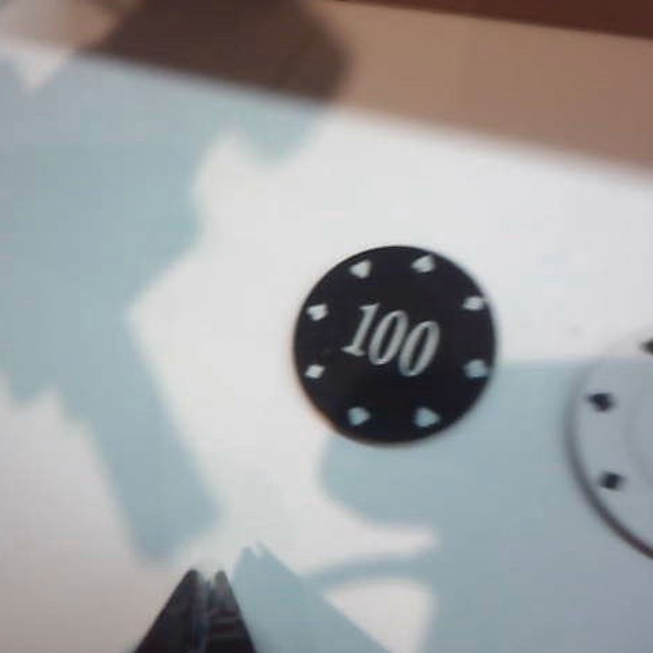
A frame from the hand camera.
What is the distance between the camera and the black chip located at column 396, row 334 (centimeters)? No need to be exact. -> 12 centimeters
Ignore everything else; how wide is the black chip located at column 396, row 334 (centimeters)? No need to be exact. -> 4 centimeters
